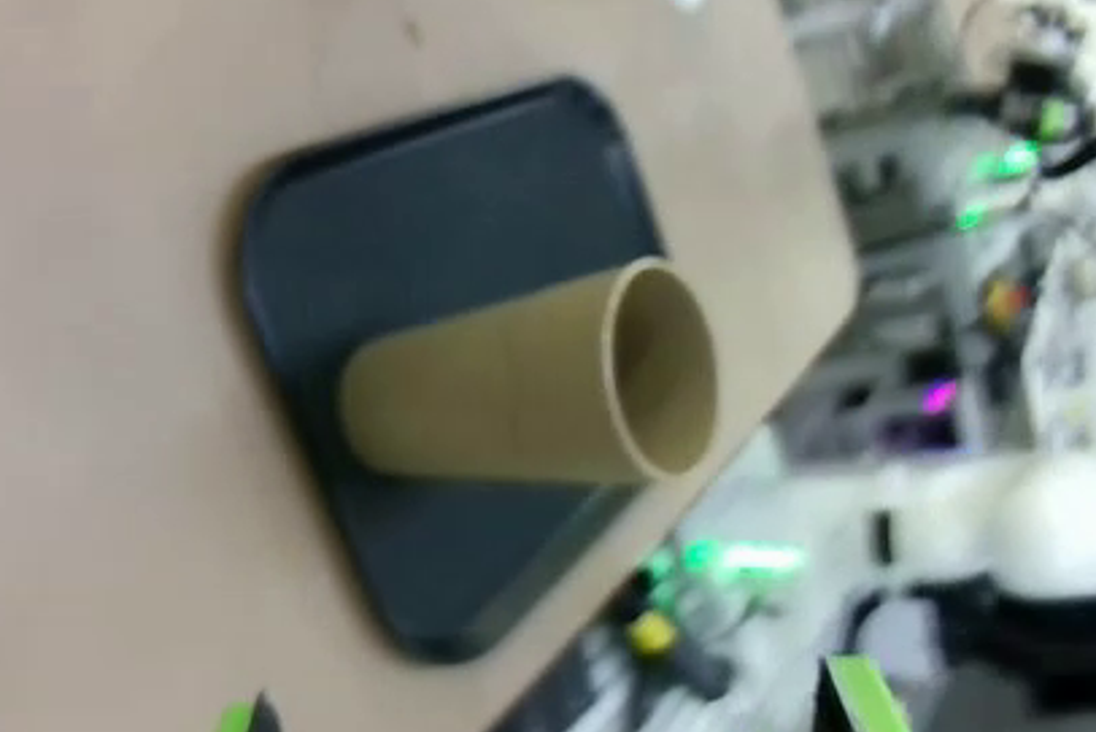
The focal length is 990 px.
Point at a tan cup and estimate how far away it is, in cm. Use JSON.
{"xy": [579, 379], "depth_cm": 34.5}
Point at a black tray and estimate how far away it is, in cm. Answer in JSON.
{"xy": [441, 214], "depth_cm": 52.1}
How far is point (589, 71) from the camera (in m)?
0.656
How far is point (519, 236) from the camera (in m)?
0.570
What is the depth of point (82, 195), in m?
0.366
